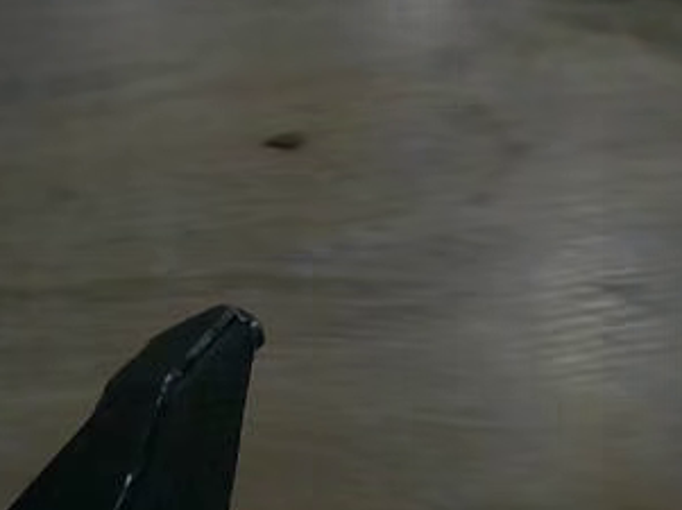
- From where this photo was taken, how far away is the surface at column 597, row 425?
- 17.5 centimetres.
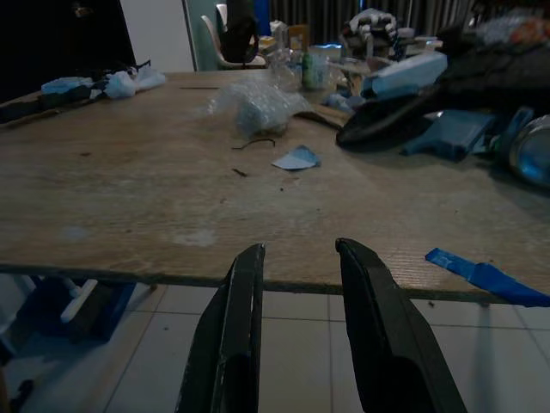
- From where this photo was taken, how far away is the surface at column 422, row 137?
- 34.8 centimetres.
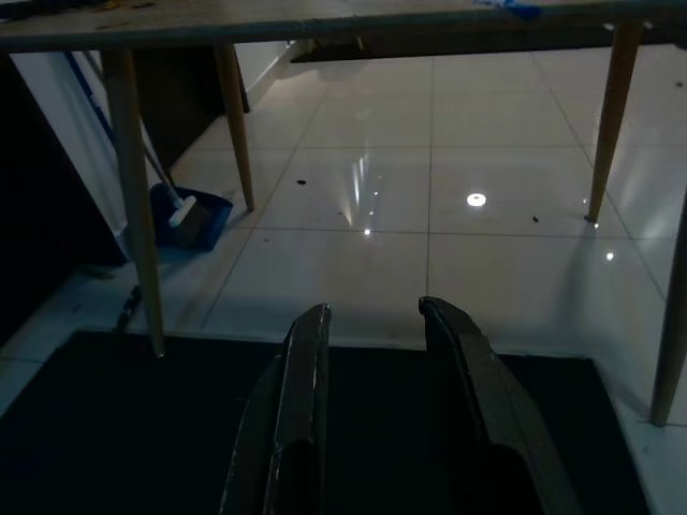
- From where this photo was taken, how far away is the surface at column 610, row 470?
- 76.7 centimetres.
